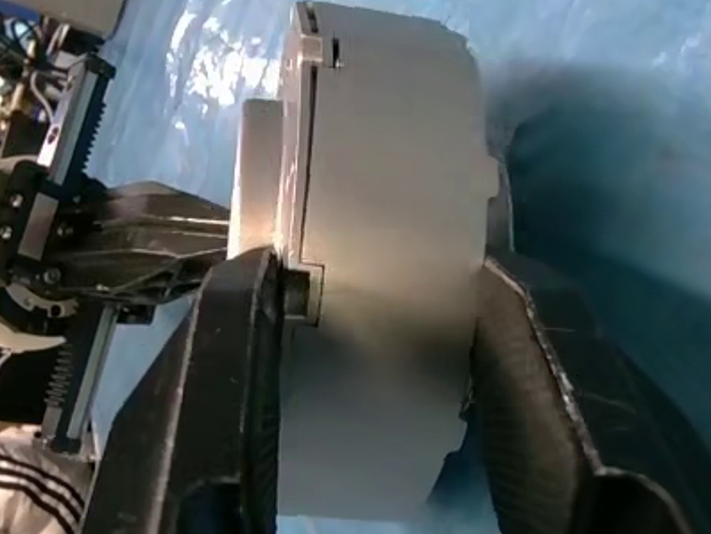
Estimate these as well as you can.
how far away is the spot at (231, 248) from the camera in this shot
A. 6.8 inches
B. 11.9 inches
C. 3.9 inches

C

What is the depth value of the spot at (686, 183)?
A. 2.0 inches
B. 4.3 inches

B

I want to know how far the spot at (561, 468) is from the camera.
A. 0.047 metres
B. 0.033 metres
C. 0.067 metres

C

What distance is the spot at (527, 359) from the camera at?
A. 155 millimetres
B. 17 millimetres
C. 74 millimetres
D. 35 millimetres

C

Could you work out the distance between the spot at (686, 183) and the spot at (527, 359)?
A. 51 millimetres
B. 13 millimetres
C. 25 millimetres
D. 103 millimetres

A

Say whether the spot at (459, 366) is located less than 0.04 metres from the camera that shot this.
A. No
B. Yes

A

